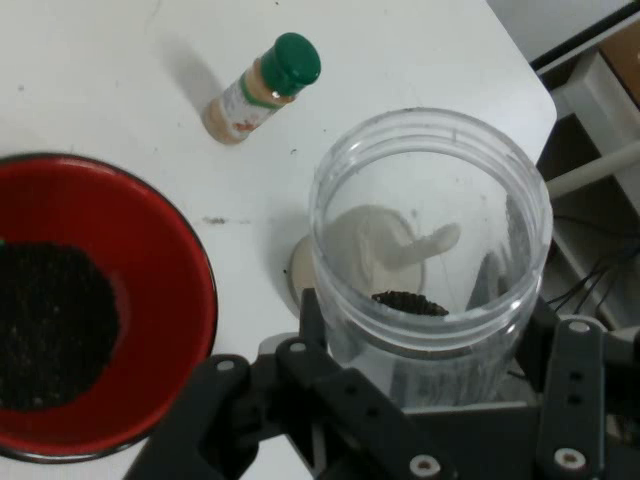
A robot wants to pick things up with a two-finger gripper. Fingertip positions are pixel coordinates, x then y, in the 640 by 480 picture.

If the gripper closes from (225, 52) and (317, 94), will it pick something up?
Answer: Yes

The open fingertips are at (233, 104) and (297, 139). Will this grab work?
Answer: No

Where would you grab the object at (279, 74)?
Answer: [[245, 44], [302, 114]]

